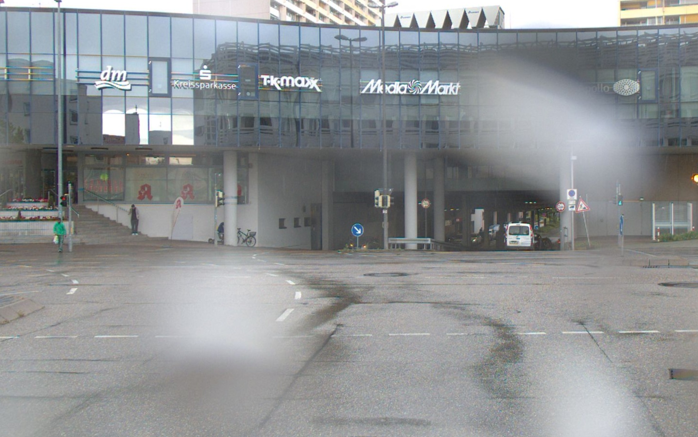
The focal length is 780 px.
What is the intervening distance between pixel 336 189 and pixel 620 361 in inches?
2113

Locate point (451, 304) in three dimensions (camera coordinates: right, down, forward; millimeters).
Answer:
(1670, 1330, 12738)

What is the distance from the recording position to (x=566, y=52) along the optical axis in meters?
46.6

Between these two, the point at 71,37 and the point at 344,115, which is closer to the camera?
the point at 71,37

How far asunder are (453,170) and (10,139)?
29807mm

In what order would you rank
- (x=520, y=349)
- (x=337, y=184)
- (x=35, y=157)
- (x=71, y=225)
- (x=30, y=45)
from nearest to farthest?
(x=520, y=349), (x=71, y=225), (x=30, y=45), (x=35, y=157), (x=337, y=184)

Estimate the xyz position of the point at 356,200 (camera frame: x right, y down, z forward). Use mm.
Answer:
(667, -1523, 68418)

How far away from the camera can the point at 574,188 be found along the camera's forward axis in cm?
4441

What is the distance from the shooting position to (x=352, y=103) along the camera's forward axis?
52.0m

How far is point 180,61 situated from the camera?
43624 mm

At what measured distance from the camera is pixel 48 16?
42.5 meters

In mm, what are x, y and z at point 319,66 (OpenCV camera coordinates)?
(-1710, -8519, 45834)

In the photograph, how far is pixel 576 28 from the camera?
4638 centimetres

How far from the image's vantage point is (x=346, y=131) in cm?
3919

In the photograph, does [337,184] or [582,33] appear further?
[337,184]

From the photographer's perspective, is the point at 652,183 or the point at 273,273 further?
the point at 652,183

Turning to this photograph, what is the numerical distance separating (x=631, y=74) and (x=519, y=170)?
1213 cm

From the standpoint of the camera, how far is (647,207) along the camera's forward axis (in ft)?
174

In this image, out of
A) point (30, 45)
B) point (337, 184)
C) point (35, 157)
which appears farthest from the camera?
point (337, 184)

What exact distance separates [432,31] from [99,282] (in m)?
32.2

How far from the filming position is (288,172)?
178ft

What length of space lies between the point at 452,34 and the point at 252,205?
1612 cm

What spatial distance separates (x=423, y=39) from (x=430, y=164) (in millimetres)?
13344
